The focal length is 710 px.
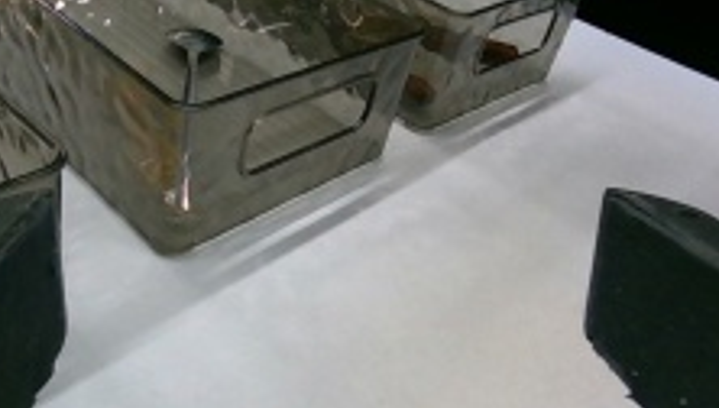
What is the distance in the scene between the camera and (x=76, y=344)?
0.246m

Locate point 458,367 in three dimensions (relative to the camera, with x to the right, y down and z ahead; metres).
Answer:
(0.038, 0.064, 0.285)

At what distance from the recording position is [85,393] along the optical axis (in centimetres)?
23.2

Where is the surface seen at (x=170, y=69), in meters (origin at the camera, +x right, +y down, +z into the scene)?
(-0.113, -0.080, 0.407)

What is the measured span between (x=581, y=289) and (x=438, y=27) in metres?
0.152

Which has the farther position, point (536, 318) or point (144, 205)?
point (536, 318)

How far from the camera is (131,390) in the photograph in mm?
238

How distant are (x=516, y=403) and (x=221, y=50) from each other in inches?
10.42

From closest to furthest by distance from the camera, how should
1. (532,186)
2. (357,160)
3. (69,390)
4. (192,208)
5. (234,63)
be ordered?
1. (69,390)
2. (192,208)
3. (357,160)
4. (532,186)
5. (234,63)

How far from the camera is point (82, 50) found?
0.890 feet

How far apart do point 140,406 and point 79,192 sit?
0.117 meters

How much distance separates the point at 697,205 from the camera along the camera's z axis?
1.398 feet

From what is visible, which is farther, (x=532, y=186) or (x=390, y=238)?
(x=532, y=186)

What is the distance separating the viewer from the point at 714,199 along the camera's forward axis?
43.4 centimetres

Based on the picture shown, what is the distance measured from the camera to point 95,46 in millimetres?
265

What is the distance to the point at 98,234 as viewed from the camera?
29.1 cm

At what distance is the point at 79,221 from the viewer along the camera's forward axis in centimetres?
29.5

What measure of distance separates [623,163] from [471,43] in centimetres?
12.6

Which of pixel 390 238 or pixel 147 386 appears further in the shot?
pixel 390 238

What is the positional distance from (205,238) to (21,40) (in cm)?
12.7

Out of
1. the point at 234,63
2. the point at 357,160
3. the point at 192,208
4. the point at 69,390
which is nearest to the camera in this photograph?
the point at 69,390

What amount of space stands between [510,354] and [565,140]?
19.4 centimetres

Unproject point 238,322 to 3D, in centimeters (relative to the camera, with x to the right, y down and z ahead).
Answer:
(-4.8, 4.6, 27.4)
